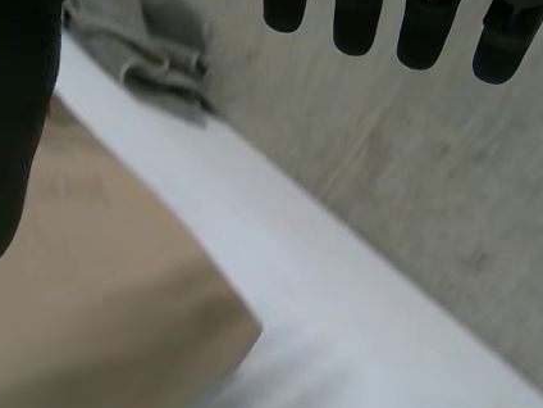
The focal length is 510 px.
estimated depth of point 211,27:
0.78 meters
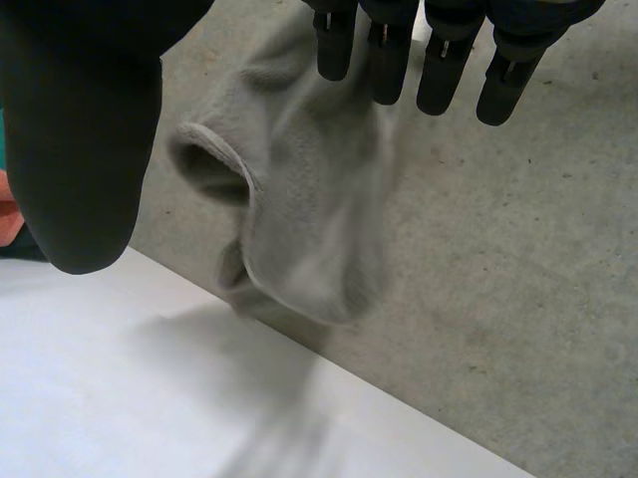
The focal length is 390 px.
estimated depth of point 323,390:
0.58 meters
